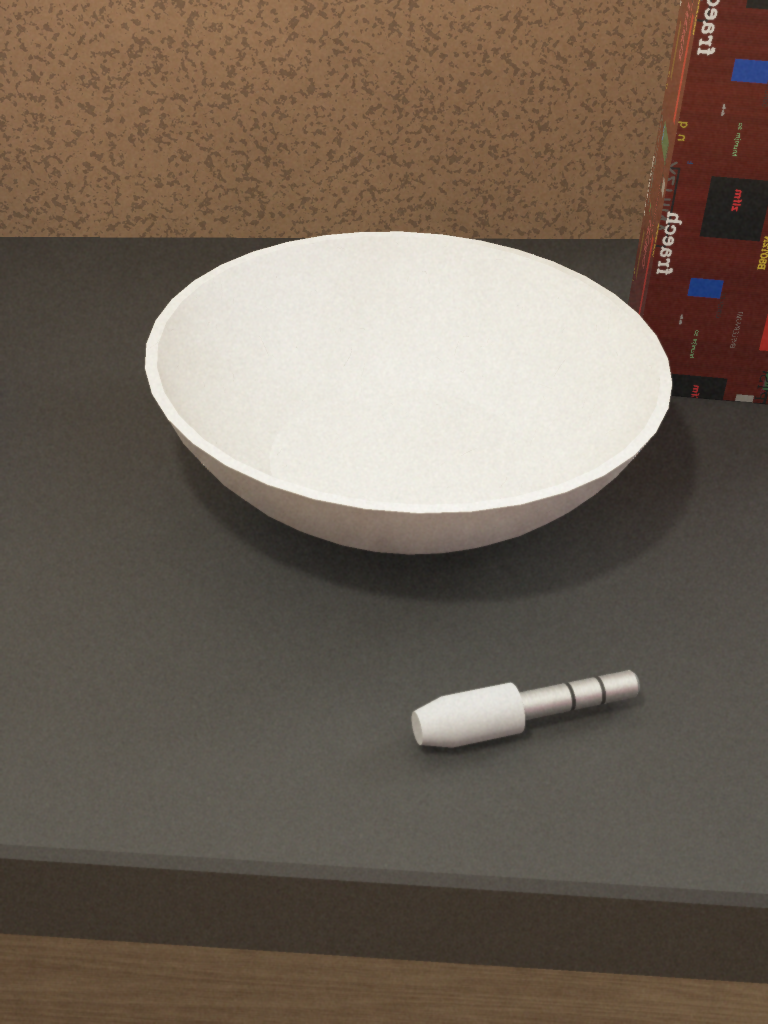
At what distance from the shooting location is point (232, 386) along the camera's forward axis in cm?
39.3

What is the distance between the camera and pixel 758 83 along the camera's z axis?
0.367 m

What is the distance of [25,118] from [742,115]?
0.236m

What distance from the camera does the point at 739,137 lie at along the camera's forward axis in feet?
1.234

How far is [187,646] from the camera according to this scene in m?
0.333

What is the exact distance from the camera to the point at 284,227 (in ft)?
1.632

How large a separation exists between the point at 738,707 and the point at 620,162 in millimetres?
238

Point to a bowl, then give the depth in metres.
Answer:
(407, 387), 0.418 metres

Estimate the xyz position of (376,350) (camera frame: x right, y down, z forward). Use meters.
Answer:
(-0.002, -0.049, 0.420)

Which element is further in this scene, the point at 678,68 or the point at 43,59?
the point at 43,59

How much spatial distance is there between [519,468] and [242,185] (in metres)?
0.166

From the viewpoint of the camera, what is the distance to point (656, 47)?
1.534 feet

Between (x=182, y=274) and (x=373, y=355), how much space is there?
9.3cm

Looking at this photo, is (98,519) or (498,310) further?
(498,310)

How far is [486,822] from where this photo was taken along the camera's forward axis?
29.5 cm

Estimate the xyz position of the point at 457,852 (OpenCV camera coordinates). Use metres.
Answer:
(0.015, 0.070, 0.288)

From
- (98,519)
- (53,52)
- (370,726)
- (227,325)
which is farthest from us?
(53,52)

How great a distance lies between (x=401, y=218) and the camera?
499 millimetres
